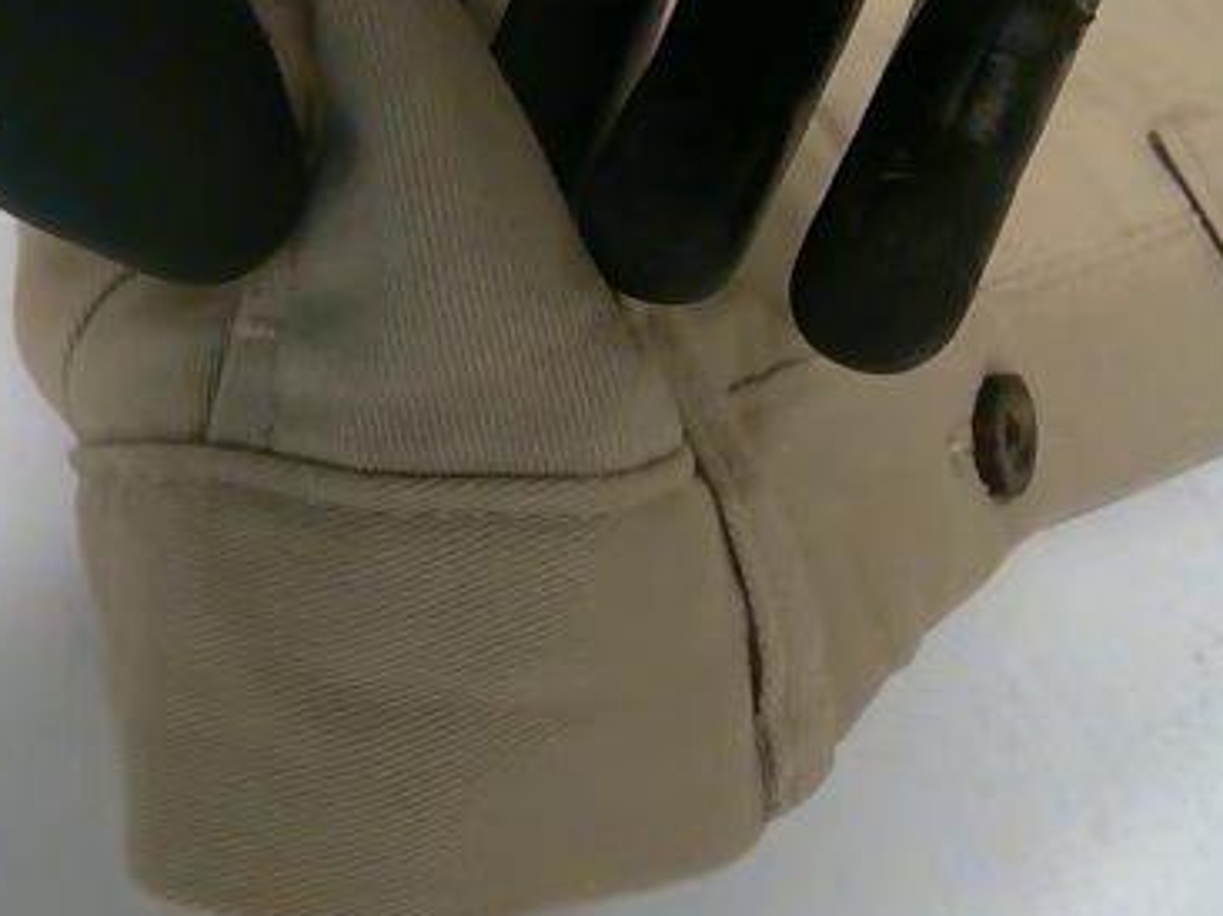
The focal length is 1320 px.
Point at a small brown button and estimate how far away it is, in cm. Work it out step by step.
Pixel: (1004, 432)
Edge pixels: (1004, 372), (1004, 503)
Span in pixels = 503 - 372 = 131 px
Real span ≈ 2.1 cm
Distance = focal length · real span / span in pixels = 1320 · 2.1 / 131 = 21.2 cm
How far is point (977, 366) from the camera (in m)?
0.207
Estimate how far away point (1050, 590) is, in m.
0.207
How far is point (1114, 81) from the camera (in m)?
0.255
